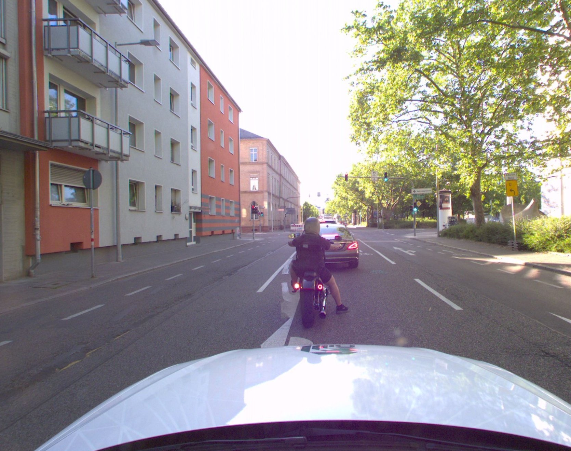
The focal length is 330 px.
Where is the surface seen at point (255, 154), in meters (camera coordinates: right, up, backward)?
(-4.14, 10.34, -49.65)

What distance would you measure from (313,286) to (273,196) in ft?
163

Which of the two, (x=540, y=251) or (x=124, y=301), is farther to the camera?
(x=540, y=251)

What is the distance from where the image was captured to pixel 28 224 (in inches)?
413

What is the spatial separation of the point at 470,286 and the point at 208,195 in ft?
65.5

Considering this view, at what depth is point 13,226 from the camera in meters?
10.1

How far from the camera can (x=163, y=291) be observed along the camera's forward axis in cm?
821

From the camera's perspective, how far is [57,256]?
38.1 feet

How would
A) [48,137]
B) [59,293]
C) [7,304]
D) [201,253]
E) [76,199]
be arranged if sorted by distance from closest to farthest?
1. [7,304]
2. [59,293]
3. [48,137]
4. [76,199]
5. [201,253]

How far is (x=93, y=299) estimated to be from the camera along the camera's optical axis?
7858mm

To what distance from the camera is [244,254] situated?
658 inches

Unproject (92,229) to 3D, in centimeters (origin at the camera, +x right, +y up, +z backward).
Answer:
(-682, -12, -1286)

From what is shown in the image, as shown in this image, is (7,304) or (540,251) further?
(540,251)

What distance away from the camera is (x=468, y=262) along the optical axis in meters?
11.1

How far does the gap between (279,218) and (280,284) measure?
173 ft

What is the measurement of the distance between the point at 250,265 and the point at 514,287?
27.2ft

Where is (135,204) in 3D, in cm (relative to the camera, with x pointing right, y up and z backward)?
(-679, 100, -1622)

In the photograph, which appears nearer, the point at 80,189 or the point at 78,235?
the point at 78,235

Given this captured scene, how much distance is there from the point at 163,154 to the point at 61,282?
9.74m

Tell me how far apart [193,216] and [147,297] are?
15689mm

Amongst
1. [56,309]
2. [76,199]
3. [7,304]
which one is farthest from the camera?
[76,199]

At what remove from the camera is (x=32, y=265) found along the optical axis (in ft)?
34.4

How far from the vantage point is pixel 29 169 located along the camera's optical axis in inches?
411
